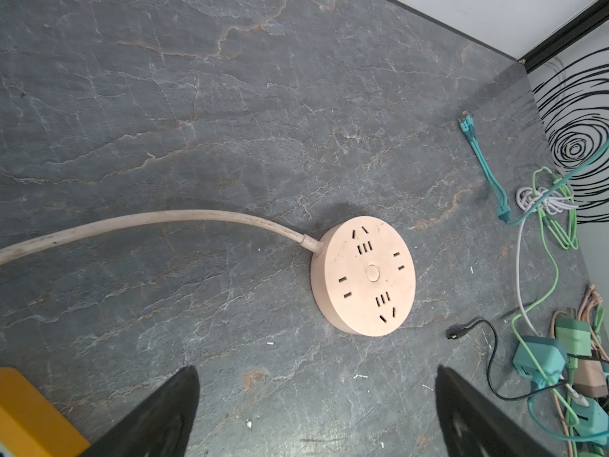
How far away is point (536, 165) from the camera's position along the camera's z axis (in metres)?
0.459

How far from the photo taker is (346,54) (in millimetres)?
318

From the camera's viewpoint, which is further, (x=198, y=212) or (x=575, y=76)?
(x=575, y=76)

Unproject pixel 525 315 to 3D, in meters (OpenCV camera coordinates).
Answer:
(0.305, 0.112, 0.335)

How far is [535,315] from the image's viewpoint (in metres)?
0.358

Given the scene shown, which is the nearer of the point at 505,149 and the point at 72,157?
the point at 72,157

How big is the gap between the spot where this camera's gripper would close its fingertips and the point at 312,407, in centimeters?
14.3

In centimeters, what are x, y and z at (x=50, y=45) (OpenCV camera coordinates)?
(-18.2, -12.3, 19.6)

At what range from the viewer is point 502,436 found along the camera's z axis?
0.192 ft

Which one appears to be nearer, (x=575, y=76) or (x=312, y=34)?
(x=312, y=34)

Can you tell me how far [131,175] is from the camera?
19.6 cm

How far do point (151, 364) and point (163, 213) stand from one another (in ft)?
0.311

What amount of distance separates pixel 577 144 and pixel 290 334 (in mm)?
699

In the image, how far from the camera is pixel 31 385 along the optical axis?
151 mm

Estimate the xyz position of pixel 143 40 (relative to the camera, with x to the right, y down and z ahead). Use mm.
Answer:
(-134, -147, 223)

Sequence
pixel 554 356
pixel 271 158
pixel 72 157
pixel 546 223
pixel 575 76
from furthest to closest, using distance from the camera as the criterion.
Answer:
pixel 575 76
pixel 546 223
pixel 554 356
pixel 271 158
pixel 72 157

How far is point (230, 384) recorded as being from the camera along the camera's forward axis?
0.190m

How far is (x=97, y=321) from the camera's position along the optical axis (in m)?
0.170

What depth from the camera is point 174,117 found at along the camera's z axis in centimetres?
21.8

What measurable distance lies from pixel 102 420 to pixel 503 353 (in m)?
0.410

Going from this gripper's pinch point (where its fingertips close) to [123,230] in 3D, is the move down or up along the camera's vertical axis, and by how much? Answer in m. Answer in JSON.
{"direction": "up", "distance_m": 0.050}

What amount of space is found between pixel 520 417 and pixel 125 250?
1.503 ft

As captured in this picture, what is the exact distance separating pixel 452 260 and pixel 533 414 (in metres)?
0.215

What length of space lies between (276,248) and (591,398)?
1.516ft

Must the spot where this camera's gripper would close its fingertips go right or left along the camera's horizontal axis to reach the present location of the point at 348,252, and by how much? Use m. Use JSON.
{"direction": "right", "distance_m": 0.034}

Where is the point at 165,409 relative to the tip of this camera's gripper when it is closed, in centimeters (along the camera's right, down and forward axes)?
(-4.4, -0.3, -1.8)

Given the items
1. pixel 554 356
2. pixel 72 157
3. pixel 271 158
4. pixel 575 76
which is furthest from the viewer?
pixel 575 76
